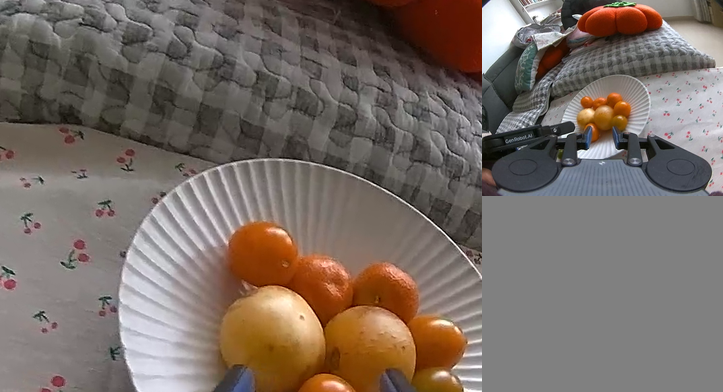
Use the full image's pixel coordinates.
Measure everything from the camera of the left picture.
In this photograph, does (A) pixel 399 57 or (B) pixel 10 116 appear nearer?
(B) pixel 10 116

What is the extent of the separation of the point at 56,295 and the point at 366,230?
17.8 centimetres

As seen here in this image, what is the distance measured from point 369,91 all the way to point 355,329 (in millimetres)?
197

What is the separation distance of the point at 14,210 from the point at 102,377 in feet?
0.348

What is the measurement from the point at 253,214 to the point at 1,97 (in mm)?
178

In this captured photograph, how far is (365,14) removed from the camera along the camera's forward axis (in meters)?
0.452

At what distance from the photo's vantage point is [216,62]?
317mm

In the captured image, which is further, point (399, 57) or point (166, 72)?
point (399, 57)

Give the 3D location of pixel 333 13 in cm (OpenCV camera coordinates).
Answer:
(7.6, -16.1, 41.5)

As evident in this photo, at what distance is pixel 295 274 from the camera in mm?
240

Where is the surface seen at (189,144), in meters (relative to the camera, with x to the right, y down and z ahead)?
(-0.034, -0.034, 0.326)

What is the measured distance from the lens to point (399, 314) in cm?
24.0

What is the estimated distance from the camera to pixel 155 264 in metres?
0.221

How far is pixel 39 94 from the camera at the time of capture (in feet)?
0.980

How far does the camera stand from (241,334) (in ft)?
0.666

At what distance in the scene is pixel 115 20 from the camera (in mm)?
307

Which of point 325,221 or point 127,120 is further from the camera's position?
point 127,120
